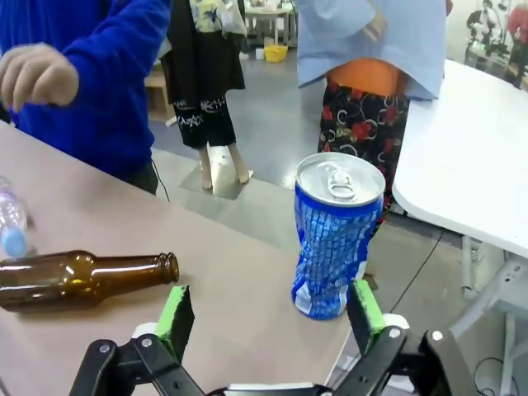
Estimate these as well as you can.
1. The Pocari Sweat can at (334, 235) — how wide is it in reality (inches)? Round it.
2 in
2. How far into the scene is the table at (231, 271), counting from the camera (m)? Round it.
0.27 m
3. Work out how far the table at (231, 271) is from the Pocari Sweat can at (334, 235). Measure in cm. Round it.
14 cm
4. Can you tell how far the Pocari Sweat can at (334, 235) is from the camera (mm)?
163 mm
